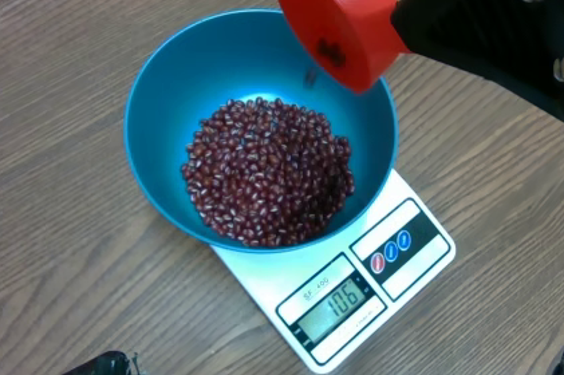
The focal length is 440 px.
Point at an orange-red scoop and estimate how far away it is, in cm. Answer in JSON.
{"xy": [338, 12], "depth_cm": 17.1}
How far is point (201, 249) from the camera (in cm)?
34.2
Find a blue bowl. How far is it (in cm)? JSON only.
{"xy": [236, 56], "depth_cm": 31.7}
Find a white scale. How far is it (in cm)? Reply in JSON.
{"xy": [328, 289], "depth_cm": 32.6}
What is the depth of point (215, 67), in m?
0.315
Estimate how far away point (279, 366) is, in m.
0.326
